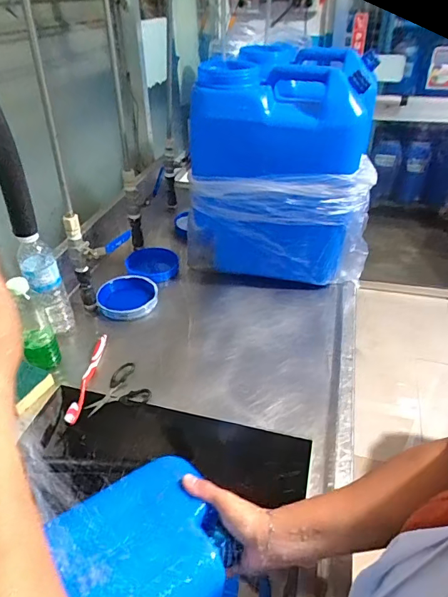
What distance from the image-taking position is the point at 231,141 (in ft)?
2.78

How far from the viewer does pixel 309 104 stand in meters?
0.81

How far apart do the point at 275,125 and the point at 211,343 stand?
0.41 meters

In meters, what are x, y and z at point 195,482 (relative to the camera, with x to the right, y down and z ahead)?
(-0.034, 0.219, 0.506)

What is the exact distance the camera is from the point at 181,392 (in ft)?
2.32

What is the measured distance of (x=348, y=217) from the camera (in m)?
0.85

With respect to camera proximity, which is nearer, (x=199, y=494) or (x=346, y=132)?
(x=199, y=494)

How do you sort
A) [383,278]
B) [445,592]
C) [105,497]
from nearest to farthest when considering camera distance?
[445,592] → [105,497] → [383,278]

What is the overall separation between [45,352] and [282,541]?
49.2 cm

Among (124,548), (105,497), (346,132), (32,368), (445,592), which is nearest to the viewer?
(445,592)

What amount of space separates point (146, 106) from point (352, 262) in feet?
2.59

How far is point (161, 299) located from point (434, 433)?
1.80 meters

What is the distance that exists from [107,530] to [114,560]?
0.03 meters

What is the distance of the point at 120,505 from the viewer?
1.589 ft

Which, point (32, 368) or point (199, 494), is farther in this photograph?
point (32, 368)

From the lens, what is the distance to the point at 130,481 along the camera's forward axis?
1.701 ft

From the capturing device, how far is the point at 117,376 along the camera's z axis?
73.5 centimetres

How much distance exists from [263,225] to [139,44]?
2.329ft

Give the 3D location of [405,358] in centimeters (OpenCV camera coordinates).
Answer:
(87.8, 29.0, 206.1)

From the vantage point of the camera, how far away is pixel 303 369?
76.2cm

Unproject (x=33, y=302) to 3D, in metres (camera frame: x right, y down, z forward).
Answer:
(-0.314, 0.007, 0.700)

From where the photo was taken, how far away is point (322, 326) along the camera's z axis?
84.4 centimetres

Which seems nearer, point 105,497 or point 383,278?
point 105,497
